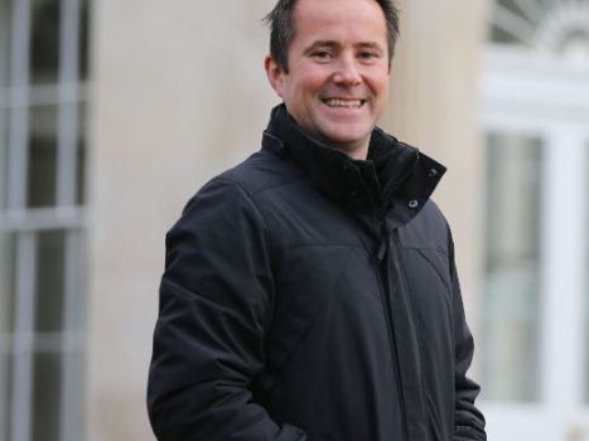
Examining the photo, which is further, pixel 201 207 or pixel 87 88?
pixel 87 88

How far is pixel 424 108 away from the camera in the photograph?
41.3 feet

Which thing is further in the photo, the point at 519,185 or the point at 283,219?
the point at 519,185

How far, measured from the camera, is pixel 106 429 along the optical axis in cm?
1306

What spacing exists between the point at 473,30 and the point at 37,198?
2.32m

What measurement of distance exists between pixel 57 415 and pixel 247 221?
27.7ft

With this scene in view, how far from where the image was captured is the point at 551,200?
1406cm

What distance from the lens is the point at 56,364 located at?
13869 millimetres

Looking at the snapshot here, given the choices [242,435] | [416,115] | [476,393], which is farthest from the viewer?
[416,115]

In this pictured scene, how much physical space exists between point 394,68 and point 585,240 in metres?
1.99

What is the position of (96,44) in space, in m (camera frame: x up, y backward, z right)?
(0.77, -13.35, -0.87)

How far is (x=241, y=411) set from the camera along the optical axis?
5.32 meters

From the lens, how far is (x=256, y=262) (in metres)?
5.46

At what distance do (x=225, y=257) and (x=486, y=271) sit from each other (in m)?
8.59

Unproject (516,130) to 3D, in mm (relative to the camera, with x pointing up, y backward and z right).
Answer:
(412, -13927, 1015)

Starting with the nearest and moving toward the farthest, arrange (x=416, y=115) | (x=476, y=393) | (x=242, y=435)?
(x=242, y=435) → (x=476, y=393) → (x=416, y=115)

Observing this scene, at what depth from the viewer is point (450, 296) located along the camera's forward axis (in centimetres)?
611

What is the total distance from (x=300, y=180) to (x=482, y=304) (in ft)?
27.1

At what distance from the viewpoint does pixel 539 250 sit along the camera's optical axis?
1406 cm

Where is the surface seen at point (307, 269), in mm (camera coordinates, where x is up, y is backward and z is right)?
(-88, -5535, 23)

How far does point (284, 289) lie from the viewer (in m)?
5.53

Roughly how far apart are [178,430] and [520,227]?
8753 mm

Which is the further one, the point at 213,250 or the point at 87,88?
the point at 87,88
